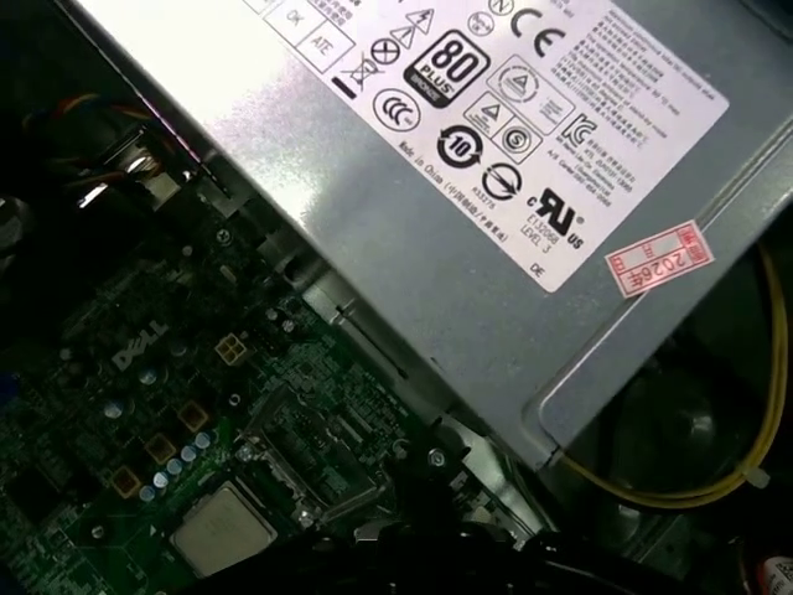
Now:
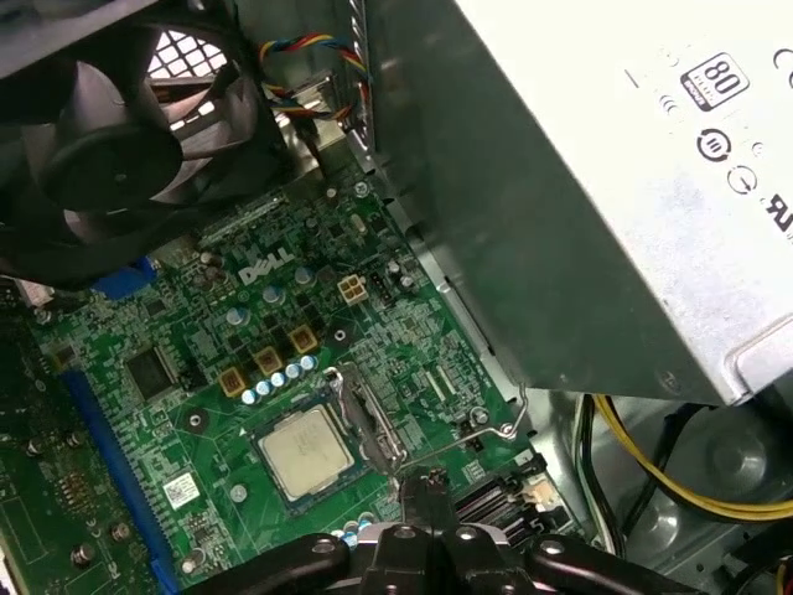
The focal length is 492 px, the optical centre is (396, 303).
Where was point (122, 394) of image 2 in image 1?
[10, 525]
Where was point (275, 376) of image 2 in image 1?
[171, 463]
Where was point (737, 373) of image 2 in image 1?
[541, 428]
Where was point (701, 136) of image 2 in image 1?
[443, 139]
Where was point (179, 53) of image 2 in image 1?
out of view
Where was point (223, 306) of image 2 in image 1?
[103, 400]
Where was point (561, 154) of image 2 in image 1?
[274, 203]
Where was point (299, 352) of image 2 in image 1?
[191, 431]
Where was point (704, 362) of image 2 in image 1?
[496, 425]
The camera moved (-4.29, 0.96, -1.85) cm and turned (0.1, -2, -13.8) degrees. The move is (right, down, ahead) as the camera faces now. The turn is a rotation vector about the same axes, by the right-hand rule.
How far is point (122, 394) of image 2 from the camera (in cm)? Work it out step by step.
In image 1: (10, 525)
Lens distortion: small
Without the rotation = (10, 525) rotated by (-0.1, 2, 13.8) degrees = (-4, 426)
Parallax in x = -4 - 122 = -126 px
Pixels from centre = -4 - 396 = -400 px
Depth = (focal length × move right - pixels from centre × move ahead) / parallax = (492 × (-4.29) - (-400) × (-1.85)) / (-126) = (-2110.68 - 740) / (-126) = -2850.68 / (-126) = 22.6 cm
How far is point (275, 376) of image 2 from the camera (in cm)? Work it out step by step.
In image 1: (171, 463)
Lens distortion: small
Without the rotation = (171, 463) rotated by (-0.1, 2, 13.8) degrees = (160, 406)
Parallax in x = 160 - 275 = -115 px
Pixels from centre = 160 - 396 = -236 px
Depth = (focal length × move right - pixels from centre × move ahead) / parallax = (492 × (-4.29) - (-236) × (-1.85)) / (-115) = (-2110.68 - 436.6) / (-115) = -2547.28 / (-115) = 22.2 cm
